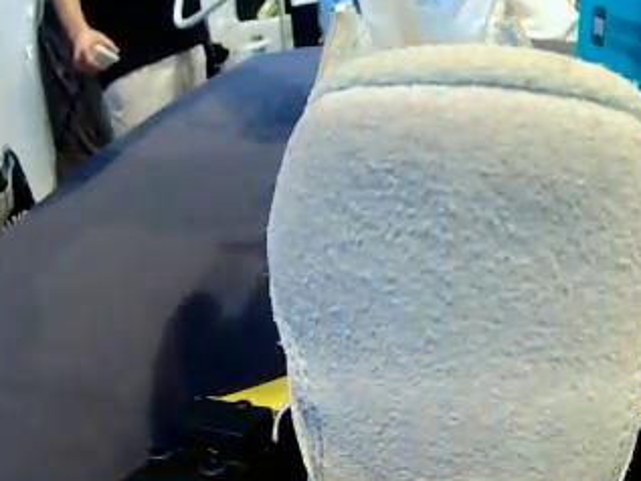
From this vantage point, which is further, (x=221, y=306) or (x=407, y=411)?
(x=221, y=306)

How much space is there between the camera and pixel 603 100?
4.5 cm

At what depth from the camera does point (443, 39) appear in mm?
159

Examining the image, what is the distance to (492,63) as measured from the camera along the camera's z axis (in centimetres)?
5.0

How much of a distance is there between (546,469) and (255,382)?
12.9cm

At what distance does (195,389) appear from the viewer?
0.543 feet

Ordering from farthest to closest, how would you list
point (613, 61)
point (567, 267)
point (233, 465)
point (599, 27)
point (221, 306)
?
point (599, 27)
point (613, 61)
point (221, 306)
point (233, 465)
point (567, 267)

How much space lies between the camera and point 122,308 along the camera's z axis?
220 millimetres

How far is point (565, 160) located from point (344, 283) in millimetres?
33

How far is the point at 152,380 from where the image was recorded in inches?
6.83

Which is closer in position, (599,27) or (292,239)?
(292,239)

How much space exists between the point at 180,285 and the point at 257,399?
149 millimetres

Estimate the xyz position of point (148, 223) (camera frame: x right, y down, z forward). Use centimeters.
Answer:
(-12.9, -1.1, 29.7)

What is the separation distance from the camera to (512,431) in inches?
2.00

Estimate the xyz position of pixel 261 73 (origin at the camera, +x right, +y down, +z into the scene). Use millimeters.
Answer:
(-116, -280, 698)

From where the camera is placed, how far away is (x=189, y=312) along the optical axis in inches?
8.15

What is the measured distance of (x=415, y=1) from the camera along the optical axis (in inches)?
6.27

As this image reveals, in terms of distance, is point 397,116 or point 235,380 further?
point 235,380

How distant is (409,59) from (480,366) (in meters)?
0.04

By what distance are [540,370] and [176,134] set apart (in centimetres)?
49.0

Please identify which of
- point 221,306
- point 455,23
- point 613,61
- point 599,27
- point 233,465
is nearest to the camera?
point 233,465

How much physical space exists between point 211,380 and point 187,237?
0.12 meters

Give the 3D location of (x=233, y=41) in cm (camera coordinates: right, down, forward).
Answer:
(-101.5, -195.9, 399.1)
